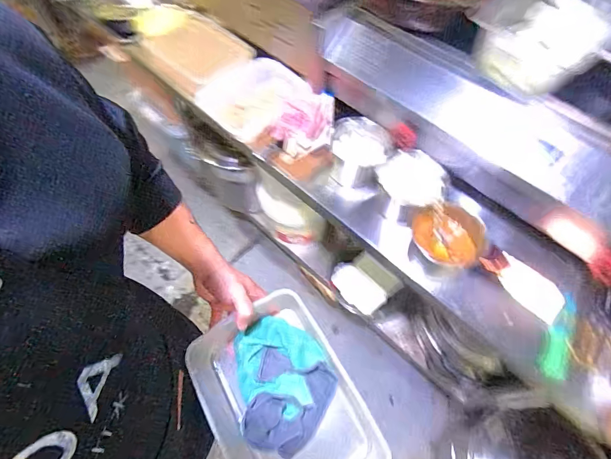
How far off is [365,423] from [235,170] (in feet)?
3.062

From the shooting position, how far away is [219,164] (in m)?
1.297

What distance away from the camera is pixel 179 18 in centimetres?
109.6

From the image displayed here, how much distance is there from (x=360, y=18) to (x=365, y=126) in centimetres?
22.3

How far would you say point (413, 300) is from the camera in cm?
121.8

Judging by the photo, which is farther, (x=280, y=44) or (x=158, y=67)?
(x=158, y=67)

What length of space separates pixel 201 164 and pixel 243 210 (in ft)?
1.069

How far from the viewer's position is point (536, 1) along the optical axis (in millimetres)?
664

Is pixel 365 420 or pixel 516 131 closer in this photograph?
pixel 365 420

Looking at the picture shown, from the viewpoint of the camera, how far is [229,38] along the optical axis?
3.337 feet

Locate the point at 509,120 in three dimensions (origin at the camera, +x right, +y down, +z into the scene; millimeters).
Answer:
(358, -191, 627)

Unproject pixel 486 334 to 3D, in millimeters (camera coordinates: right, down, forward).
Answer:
(341, 198, 673)

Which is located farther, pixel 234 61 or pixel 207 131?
pixel 207 131

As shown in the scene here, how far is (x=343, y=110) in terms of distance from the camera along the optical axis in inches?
33.89

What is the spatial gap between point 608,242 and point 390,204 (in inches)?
14.88

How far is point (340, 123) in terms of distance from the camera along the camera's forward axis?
848 millimetres

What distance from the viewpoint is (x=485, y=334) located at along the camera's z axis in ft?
2.220

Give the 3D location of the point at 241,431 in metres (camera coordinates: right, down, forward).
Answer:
(-0.095, 0.302, 0.538)

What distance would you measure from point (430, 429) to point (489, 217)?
0.856 meters

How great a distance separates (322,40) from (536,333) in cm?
72.8

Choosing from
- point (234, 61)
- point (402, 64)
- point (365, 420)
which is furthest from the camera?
point (234, 61)

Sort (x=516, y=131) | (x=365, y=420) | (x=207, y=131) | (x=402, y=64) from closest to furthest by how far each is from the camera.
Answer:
(x=365, y=420), (x=516, y=131), (x=402, y=64), (x=207, y=131)

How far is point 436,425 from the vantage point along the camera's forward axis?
1.239 m
